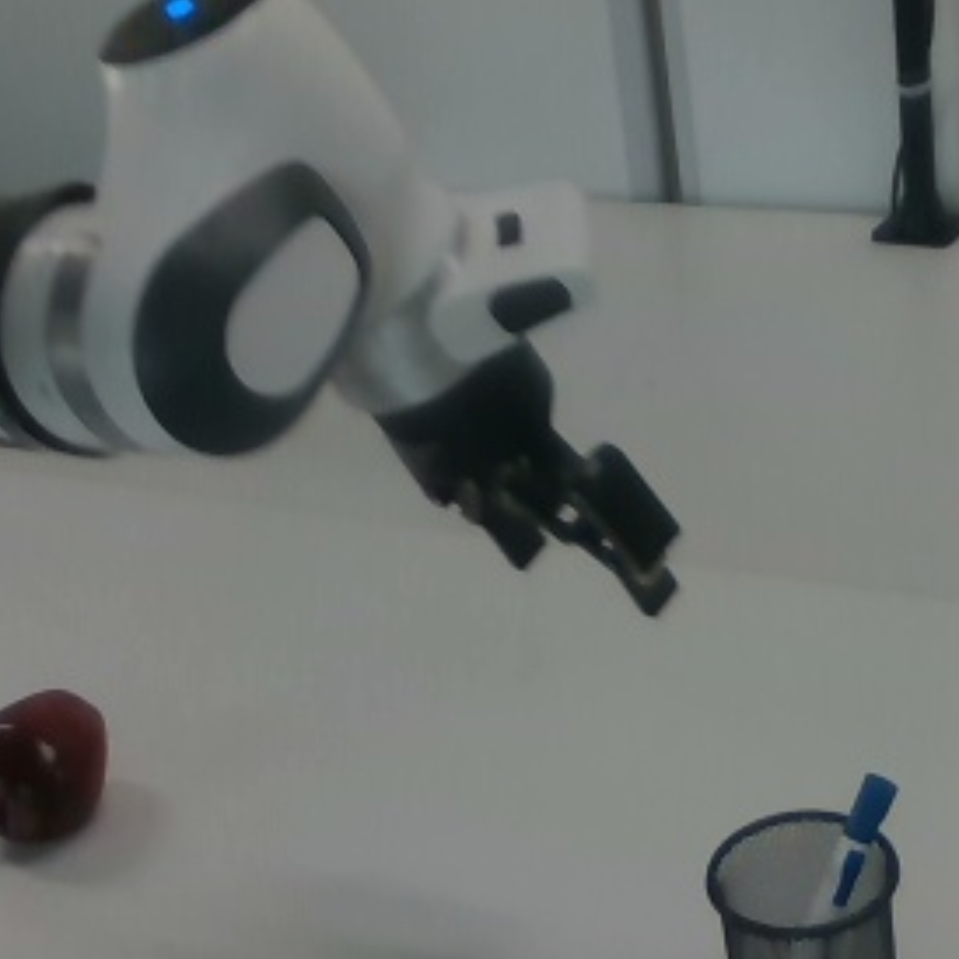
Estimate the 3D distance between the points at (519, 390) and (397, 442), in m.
0.058
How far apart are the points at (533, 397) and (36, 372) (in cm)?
22.0
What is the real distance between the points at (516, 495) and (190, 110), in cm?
24.5
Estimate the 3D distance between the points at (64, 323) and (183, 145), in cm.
7.6
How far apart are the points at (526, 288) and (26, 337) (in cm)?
19.6
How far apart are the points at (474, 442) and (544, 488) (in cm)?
4.4
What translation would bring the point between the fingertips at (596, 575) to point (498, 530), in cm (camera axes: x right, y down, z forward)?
-4.7, -2.2, 0.7
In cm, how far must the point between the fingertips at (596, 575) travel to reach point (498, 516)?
5.5
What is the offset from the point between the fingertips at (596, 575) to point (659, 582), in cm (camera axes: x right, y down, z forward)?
2.9, 0.5, -5.2
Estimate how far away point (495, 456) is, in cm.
90.7
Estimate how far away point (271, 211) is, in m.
0.761
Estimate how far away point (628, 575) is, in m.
0.960
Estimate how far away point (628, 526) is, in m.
0.919
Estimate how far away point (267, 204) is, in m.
0.762
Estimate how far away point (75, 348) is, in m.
0.758
